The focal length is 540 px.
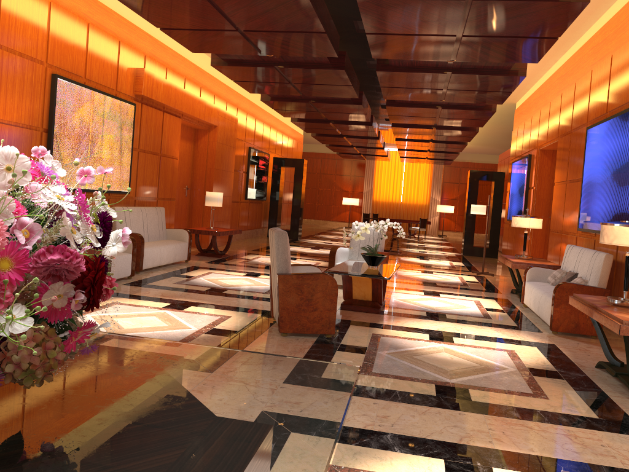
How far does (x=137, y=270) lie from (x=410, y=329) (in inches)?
164

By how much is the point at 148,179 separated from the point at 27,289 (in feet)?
28.5

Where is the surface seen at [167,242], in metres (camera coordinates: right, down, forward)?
(-2.40, 0.46, 8.87)

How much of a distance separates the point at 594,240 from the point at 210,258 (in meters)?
6.57

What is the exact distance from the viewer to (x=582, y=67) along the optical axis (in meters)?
8.39

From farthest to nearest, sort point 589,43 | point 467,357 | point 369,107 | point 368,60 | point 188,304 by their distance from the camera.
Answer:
point 369,107 > point 368,60 > point 589,43 > point 188,304 > point 467,357

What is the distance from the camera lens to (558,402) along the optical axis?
378 cm

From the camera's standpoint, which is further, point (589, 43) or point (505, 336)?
point (589, 43)

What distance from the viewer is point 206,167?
12.1m

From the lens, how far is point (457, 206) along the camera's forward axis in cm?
2714

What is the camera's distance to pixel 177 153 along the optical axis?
415 inches

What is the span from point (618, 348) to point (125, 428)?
5.70 m

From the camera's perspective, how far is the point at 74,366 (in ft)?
5.05

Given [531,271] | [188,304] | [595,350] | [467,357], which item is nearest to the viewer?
[467,357]

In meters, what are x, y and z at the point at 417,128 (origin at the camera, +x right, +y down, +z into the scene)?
(2.62, -2.17, 13.84)

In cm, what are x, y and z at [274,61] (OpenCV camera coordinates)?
(-63, -238, 848)

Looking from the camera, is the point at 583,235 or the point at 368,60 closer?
the point at 583,235

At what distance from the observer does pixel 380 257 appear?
6630mm

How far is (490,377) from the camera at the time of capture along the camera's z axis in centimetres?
425

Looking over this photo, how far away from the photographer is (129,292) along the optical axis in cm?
649

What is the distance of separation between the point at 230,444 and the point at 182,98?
31.8ft

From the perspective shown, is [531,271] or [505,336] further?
[531,271]

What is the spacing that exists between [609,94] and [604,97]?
4.3 inches
